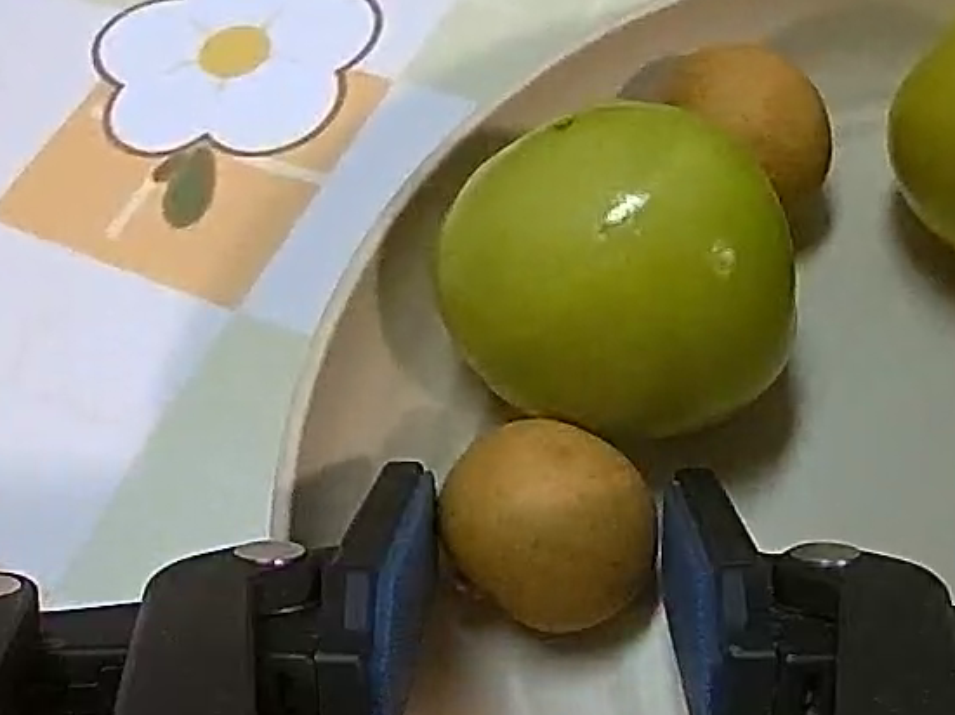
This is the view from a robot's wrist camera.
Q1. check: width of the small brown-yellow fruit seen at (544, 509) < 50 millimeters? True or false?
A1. true

